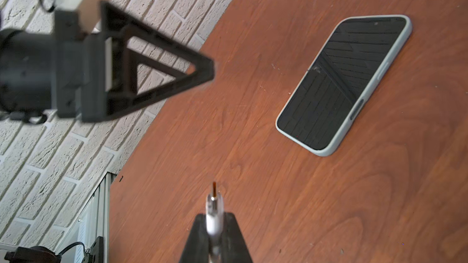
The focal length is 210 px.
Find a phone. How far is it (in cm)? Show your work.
Pixel: (363, 46)
Endpoints: (299, 144), (382, 15)
Apparent size = sqrt((382 - 299)^2 + (144 - 15)^2) = 153 px
True size ≈ 15.3 cm
Distance from the camera = focal length * true size / apparent size = 210 * 15.3 / 153 = 21.0 cm
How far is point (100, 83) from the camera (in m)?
0.13
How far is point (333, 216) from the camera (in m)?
0.18
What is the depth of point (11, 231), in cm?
58.0
